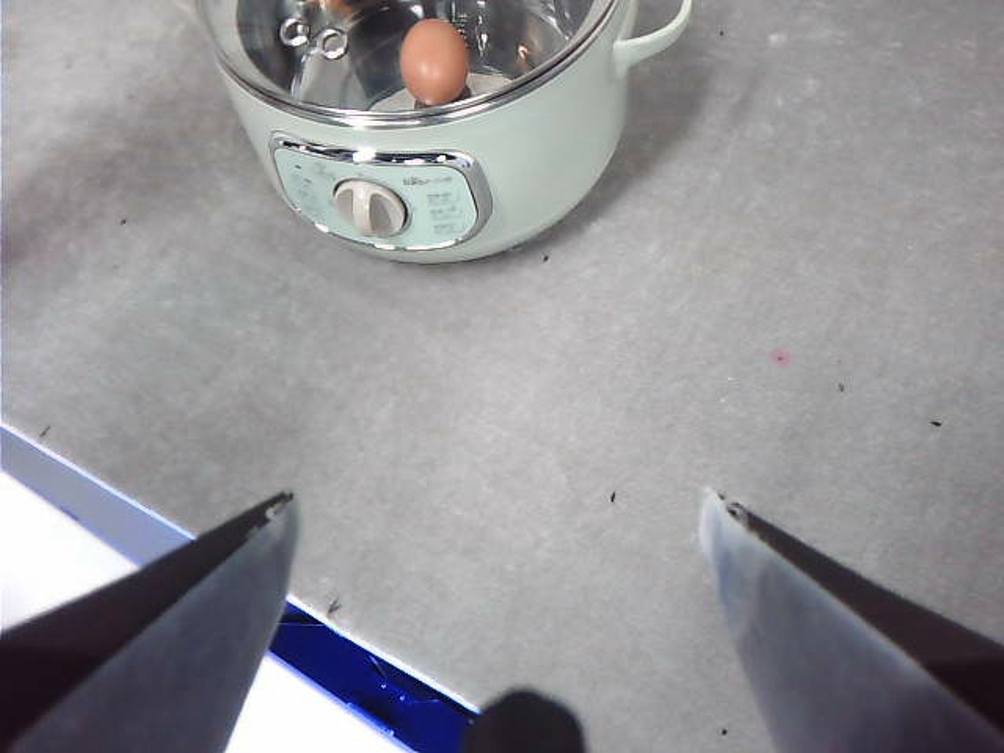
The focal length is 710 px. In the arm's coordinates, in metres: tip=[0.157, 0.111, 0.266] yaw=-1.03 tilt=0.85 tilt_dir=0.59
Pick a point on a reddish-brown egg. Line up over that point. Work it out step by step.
Reddish-brown egg: pixel (435, 60)
Going straight down, the gripper lands at: (537, 658)
Gap right in the image ≈ -0.058 m
Gap up in the image ≈ 0.324 m
Image right, in the arm's axes = (cos(yaw), sin(yaw)) = (cos(-1.03), sin(-1.03)) = (0.515, -0.857)
Image up, in the arm's axes = (-sin(yaw), cos(yaw)) = (0.857, 0.515)
Move = gap right · image right + gap up · image up = -0.058 · (0.515, -0.857) + 0.324 · (0.857, 0.515) = (0.248, 0.217) m
Goal = tip + move = (0.157, 0.111) + (0.248, 0.217) = (0.405, 0.328) m
Distance to move = √(0.248² + 0.217²) = 0.330 m
Lined up before the move (within 0.02 m)? 0.330 ≥ 0.02, so no
